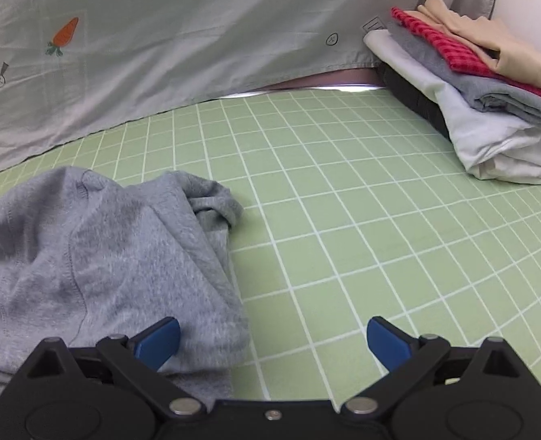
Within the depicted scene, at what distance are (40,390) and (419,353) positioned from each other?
0.100m

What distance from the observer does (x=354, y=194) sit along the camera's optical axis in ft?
0.965

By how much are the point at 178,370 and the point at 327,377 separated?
98 millimetres

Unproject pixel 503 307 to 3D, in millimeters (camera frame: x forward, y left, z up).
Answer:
(195, -202, -72)

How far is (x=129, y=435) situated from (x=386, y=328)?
0.096 meters

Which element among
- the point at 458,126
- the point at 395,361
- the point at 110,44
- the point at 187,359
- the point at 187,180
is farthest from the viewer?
the point at 110,44

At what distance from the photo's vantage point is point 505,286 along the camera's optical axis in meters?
0.210

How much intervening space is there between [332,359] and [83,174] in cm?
23.5

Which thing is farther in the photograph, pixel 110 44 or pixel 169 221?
pixel 110 44

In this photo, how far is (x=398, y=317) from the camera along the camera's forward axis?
7.80 inches

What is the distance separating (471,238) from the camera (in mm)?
252

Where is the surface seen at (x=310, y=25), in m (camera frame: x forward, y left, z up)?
(0.418, -0.062, 0.322)

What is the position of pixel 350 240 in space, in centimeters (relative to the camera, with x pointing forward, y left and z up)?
(25.1, -6.9, -1.7)

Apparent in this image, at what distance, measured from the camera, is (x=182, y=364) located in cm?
12.2

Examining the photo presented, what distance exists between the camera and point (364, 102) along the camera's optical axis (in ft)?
1.520

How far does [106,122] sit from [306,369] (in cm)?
45.8

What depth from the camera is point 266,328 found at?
0.641ft

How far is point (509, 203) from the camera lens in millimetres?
293

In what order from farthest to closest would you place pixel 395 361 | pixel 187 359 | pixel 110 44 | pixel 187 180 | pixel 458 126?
1. pixel 110 44
2. pixel 458 126
3. pixel 187 180
4. pixel 187 359
5. pixel 395 361

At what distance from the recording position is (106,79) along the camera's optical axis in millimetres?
396

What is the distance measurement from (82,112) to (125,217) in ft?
1.133

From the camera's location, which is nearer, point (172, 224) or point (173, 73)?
point (172, 224)

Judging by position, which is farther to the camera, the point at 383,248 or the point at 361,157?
the point at 361,157
